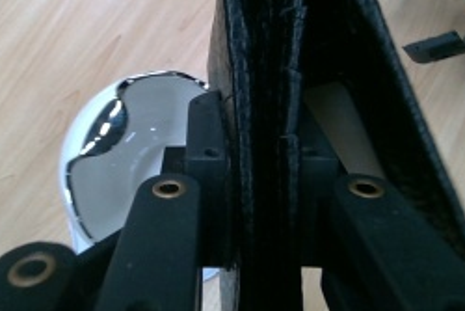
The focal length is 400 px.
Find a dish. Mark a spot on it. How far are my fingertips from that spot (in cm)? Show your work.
Where the fingertips would meet: pixel (239, 125), depth ≈ 11.2 cm
Dish: pixel (119, 149), depth ≈ 25.2 cm
Forward = object depth - fingertip depth = 25.2 - 11.2 = 14.0 cm
Right of the fingertips ≈ -6.1 cm
Down from the fingertips ≈ 2.3 cm
Distance = √(forward² + right² + down²) = √(14.0² + (-6.1)² + 2.3²) = 15.4 cm
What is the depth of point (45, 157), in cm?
37.4
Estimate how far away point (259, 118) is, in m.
0.083
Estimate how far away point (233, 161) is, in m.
0.081
